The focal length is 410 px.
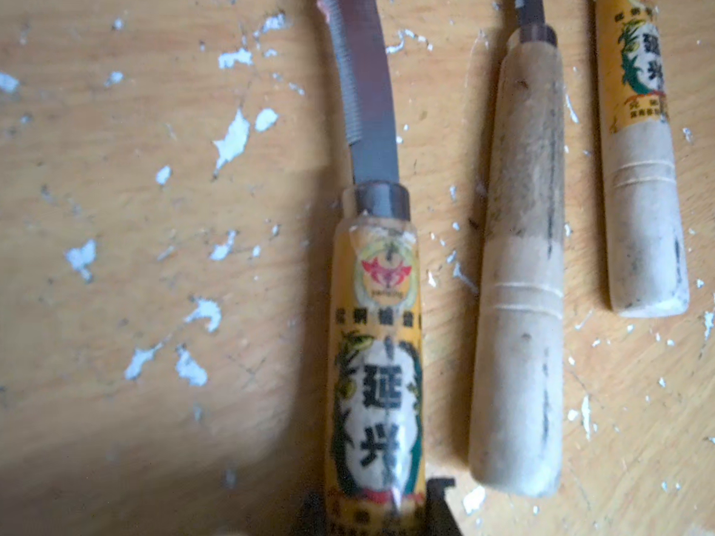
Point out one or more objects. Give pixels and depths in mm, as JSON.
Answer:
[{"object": "labelled sickle", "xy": [376, 371], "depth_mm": 79}]

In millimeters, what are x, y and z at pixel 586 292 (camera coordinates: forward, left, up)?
(152, -87, -9)

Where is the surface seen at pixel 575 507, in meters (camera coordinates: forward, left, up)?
(0.135, -0.075, -0.077)

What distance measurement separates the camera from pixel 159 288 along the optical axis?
9.0 centimetres

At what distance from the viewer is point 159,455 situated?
0.085 meters

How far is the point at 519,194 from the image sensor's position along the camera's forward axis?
11.8 centimetres

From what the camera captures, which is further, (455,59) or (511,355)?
(455,59)

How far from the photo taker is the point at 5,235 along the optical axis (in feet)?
0.261

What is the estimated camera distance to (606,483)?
143 mm

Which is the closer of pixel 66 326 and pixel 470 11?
pixel 66 326

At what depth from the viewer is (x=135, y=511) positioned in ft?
0.267

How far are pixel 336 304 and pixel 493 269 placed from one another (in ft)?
0.179

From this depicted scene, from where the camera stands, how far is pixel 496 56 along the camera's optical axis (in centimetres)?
14.7

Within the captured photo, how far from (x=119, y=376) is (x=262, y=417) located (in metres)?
0.031

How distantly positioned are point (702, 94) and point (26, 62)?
28.6 cm

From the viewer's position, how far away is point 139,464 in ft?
0.272
